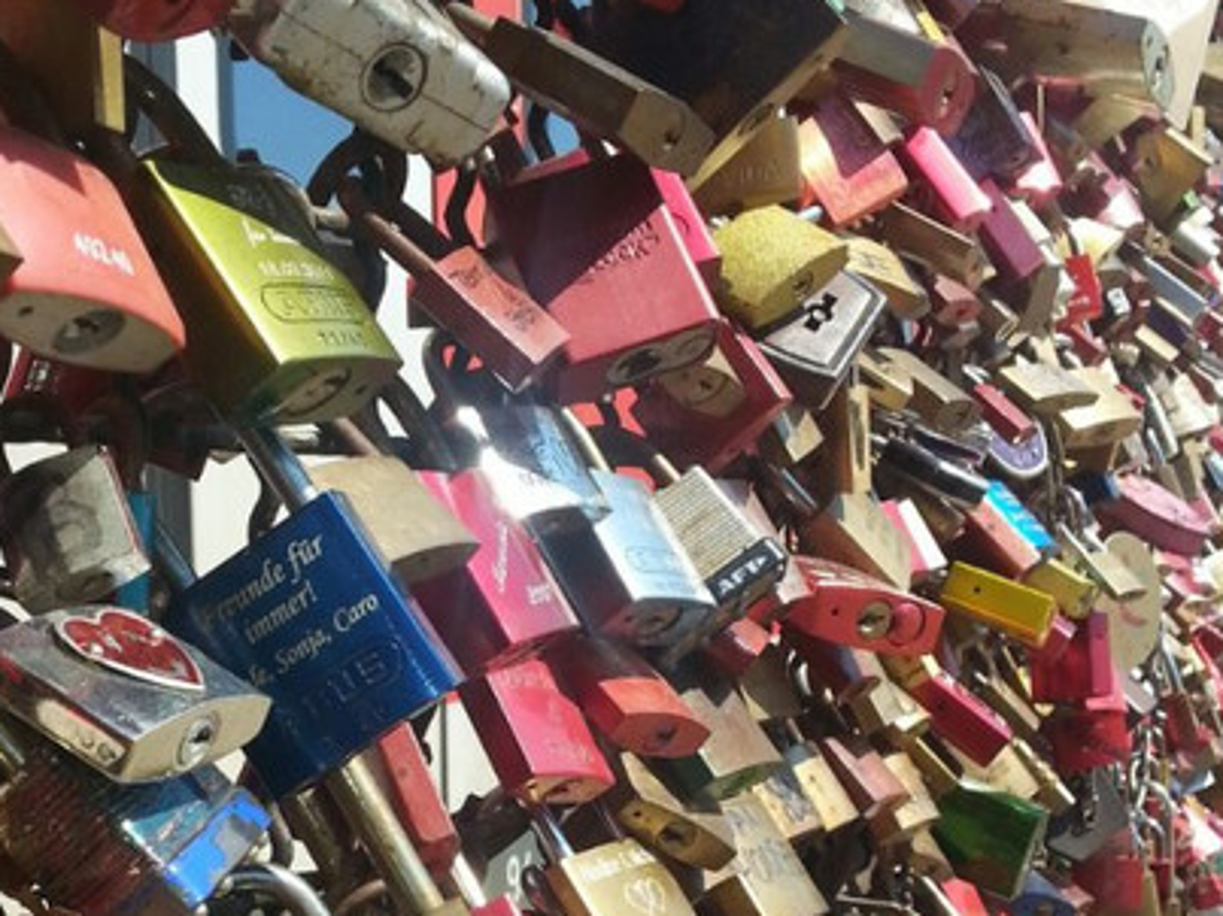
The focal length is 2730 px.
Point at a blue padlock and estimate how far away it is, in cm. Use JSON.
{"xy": [314, 629], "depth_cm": 41.5}
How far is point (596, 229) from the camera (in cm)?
54.3
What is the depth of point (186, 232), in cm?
41.0
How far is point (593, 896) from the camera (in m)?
0.518
